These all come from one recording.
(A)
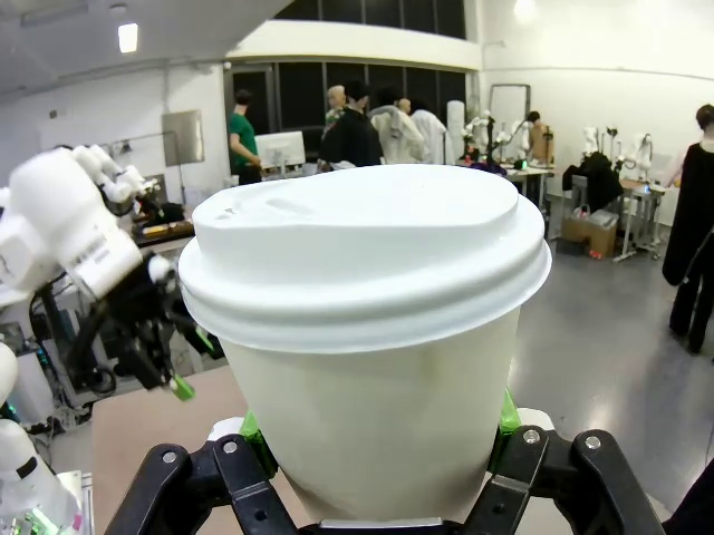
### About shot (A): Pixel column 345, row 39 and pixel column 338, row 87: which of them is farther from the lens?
pixel column 345, row 39

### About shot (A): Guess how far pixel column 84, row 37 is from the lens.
2.75 meters

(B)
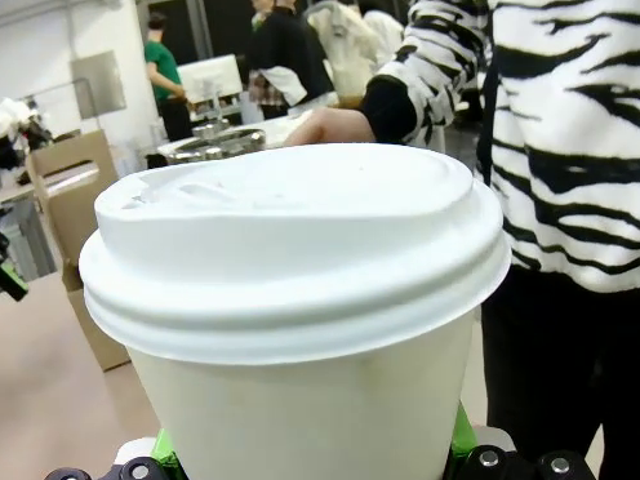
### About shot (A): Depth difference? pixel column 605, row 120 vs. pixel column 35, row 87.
1.01 meters

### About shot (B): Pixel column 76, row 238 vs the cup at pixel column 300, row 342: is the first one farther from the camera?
yes

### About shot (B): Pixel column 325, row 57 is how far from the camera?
3.07 meters

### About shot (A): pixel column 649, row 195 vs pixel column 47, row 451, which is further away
pixel column 649, row 195

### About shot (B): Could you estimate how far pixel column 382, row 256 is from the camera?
0.07 meters

